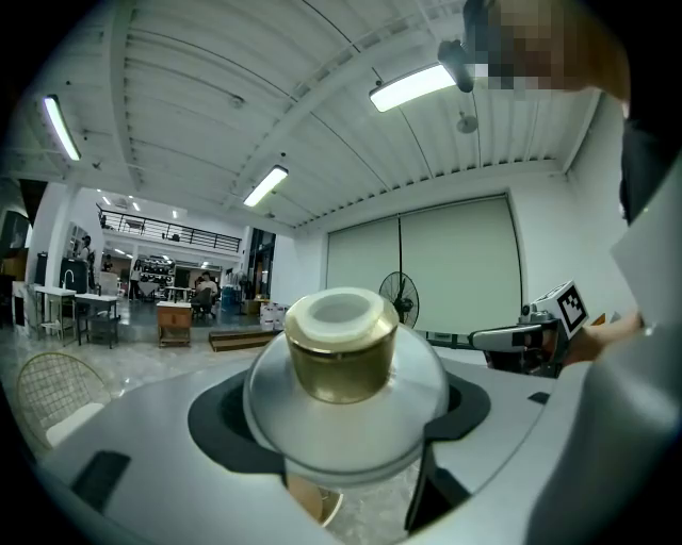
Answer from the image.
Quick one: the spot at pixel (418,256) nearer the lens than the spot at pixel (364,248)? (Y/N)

Y

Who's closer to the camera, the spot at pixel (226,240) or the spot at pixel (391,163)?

That's the spot at pixel (391,163).

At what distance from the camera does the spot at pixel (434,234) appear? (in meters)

I'd estimate 2.35 metres.

